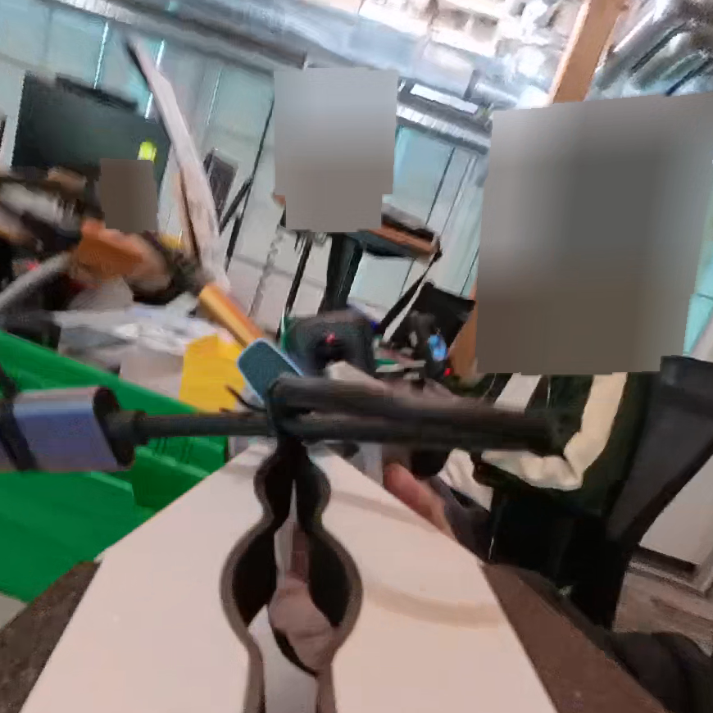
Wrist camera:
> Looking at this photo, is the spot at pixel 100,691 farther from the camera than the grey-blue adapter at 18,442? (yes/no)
no
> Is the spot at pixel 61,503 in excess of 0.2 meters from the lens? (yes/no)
yes
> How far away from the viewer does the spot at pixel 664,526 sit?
4.084 meters
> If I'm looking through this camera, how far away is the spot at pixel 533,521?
1.133 meters
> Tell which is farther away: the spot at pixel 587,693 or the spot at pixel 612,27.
the spot at pixel 612,27
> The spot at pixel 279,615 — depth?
0.265 meters
